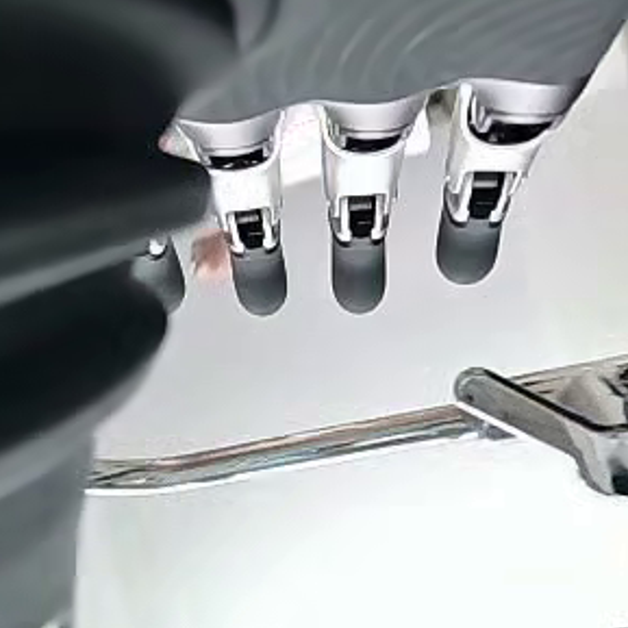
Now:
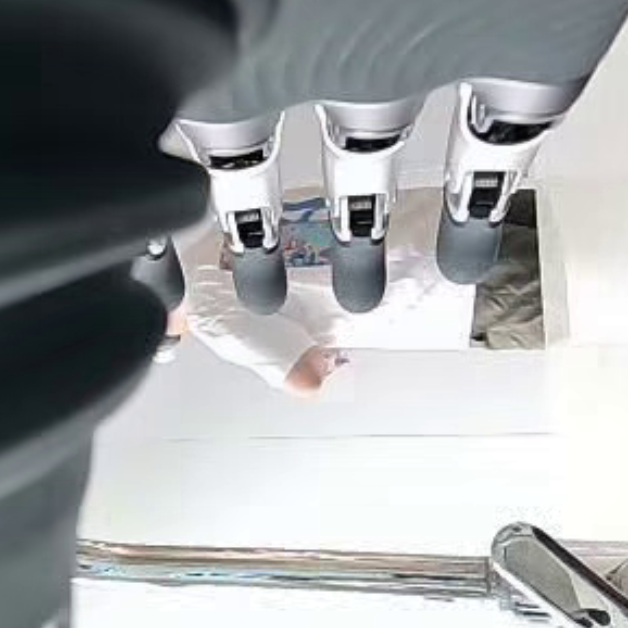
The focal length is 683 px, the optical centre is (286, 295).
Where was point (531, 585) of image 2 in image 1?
[491, 412]
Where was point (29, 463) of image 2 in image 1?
on the gripper
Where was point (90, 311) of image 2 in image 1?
on the gripper
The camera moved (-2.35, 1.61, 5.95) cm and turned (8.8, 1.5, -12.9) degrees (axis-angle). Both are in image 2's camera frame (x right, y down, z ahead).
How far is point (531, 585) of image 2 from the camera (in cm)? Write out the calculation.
In image 1: (491, 412)
Lens distortion: small
Without the rotation = (491, 412) rotated by (-8.8, -1.5, 12.9) degrees = (436, 565)
Disparity in x = 436 − 531 = -95 px
Pixels from centre = 436 − 286 = 150 px
Depth = (focal length × move right − pixels from centre × move ahead) ÷ disparity = (683 × (-2.35) − 150 × 5.95) ÷ (-95) = (-1605.05 − 892.5) ÷ (-95) = -2497.55 ÷ (-95) = 26.3 cm
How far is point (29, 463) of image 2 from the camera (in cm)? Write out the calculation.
In image 1: it moves with the camera, so can't triangulate
Depth by eye ≈ 6.2 cm
